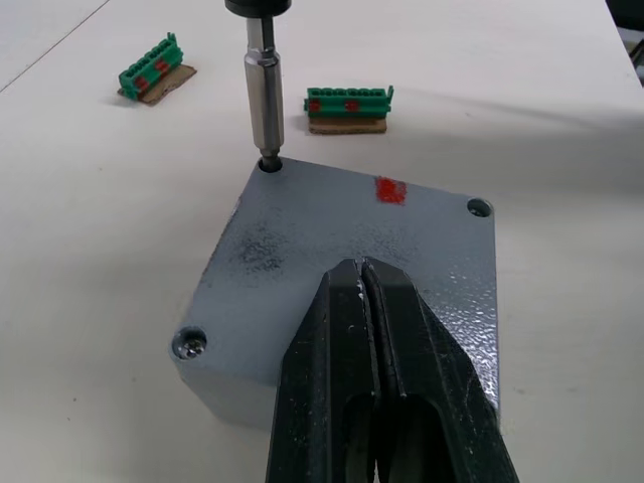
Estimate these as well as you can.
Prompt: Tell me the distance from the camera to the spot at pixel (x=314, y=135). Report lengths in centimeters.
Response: 21.8 centimetres

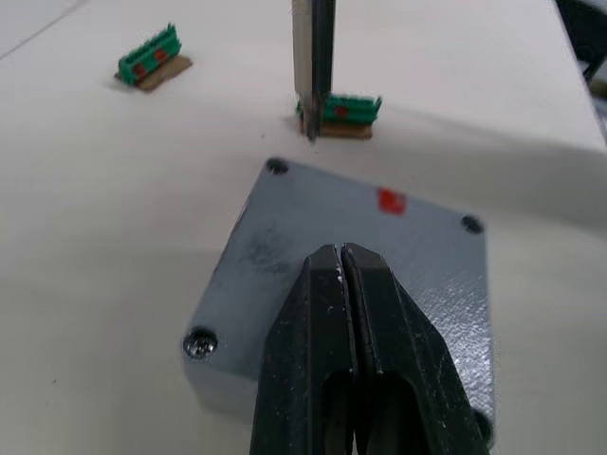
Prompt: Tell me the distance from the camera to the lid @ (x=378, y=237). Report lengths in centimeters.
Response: 11.3 centimetres

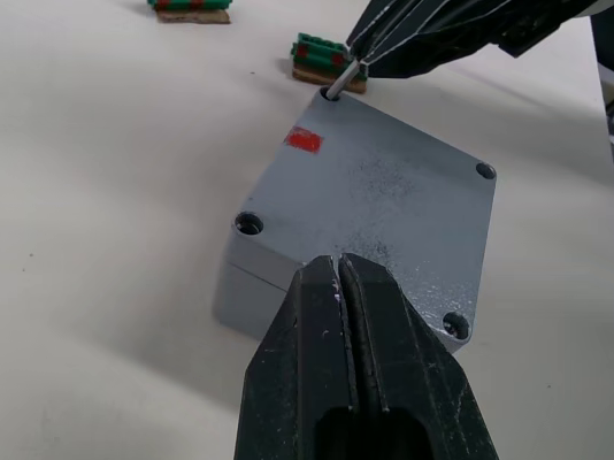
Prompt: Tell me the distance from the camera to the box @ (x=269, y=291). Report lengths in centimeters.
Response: 13.4 centimetres

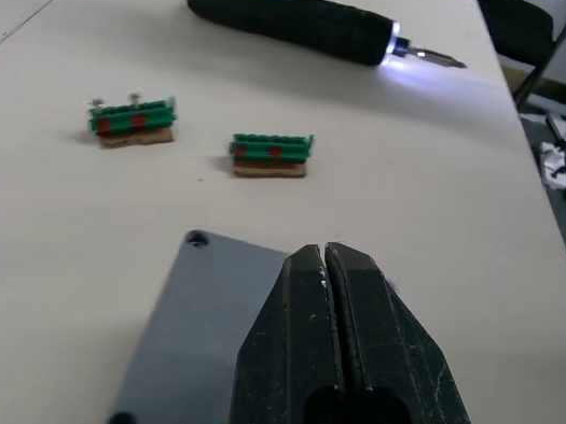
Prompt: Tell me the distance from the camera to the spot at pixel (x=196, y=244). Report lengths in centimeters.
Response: 18.1 centimetres

